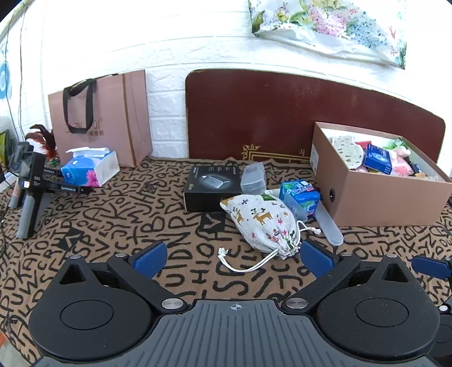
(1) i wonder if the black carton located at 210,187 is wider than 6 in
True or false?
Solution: false
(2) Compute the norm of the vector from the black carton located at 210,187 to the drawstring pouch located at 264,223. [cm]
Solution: ~13.1 cm
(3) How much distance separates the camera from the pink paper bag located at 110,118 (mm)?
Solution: ~447 mm
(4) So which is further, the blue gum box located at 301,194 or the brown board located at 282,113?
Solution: the brown board
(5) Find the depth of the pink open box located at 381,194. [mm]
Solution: ~301 mm
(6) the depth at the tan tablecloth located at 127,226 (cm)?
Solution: ~33.8 cm
